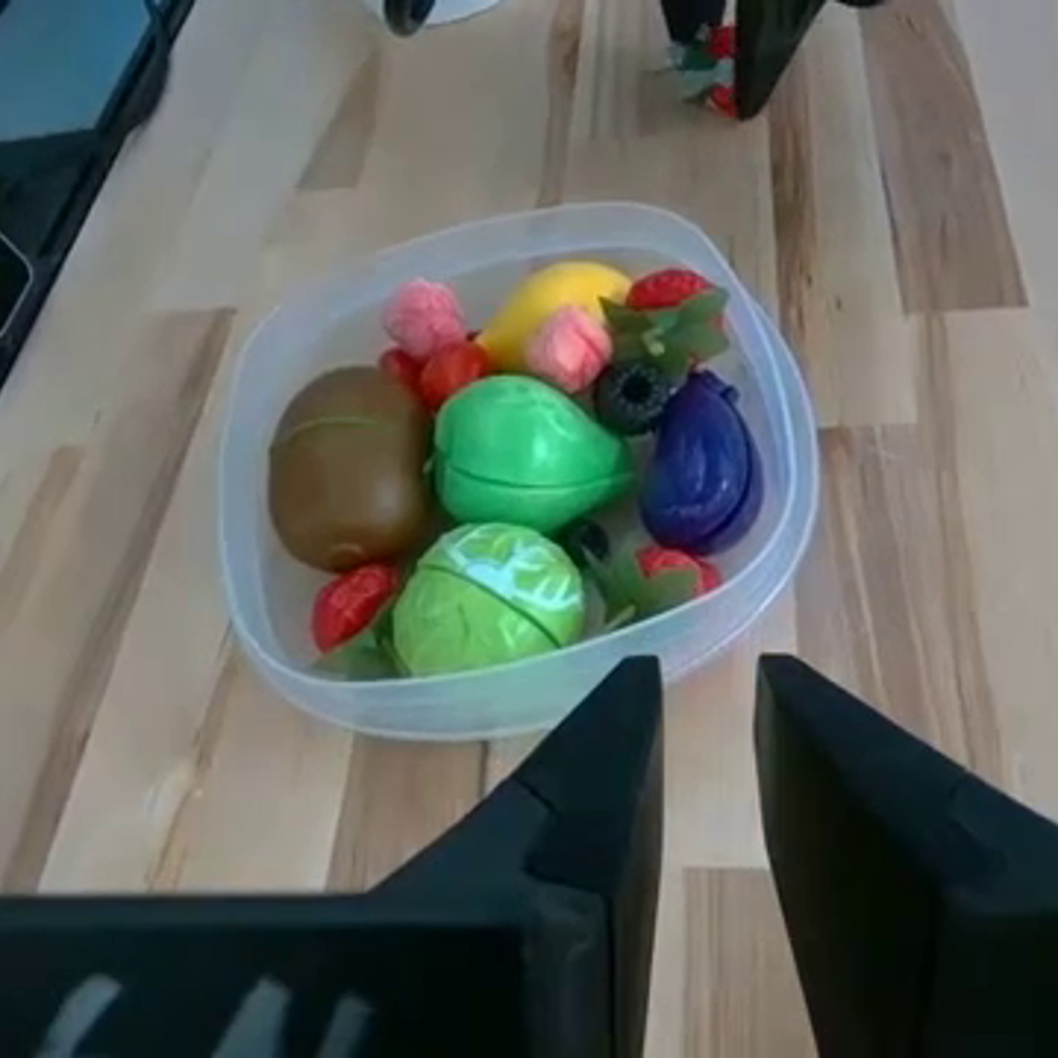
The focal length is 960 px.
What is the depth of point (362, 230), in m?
0.409
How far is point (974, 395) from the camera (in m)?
0.321
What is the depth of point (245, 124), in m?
0.463
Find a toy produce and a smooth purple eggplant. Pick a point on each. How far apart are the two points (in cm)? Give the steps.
Toy produce: at (489, 606), depth ≈ 25.3 cm
Smooth purple eggplant: at (700, 504), depth ≈ 27.6 cm
Offset across the image ≈ 6.4 cm
Depth offset = 27.6 − 25.3 = 2.3 cm
Straight-line distance = √(offset across the image² + depth offset²) = √(6.4² + 2.3²) = 6.8 cm
